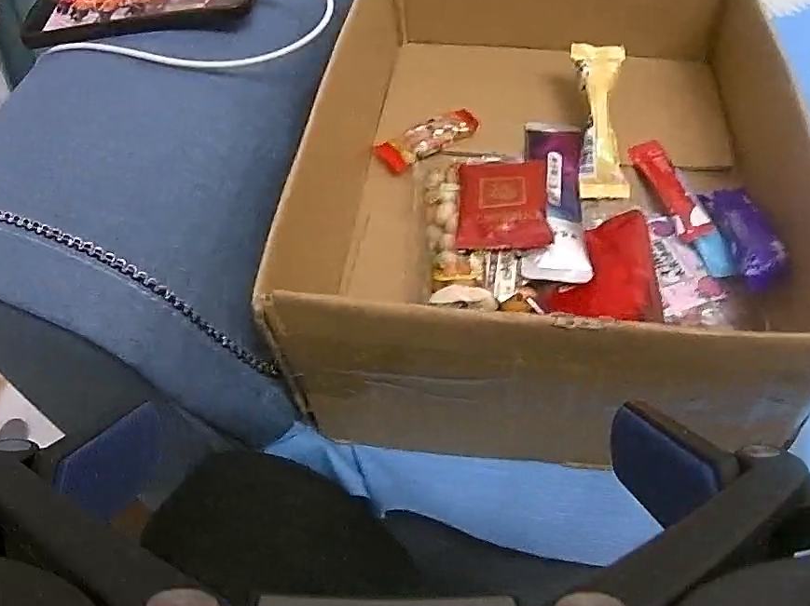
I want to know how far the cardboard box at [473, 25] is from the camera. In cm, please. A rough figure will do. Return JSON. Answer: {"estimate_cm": 54}
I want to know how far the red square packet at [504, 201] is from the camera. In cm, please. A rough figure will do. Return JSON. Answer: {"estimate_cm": 40}
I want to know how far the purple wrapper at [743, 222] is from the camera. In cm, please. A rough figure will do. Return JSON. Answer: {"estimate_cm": 37}
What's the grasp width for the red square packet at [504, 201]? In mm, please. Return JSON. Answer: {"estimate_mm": 51}
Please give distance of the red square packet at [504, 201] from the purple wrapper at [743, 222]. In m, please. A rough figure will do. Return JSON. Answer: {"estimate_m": 0.15}
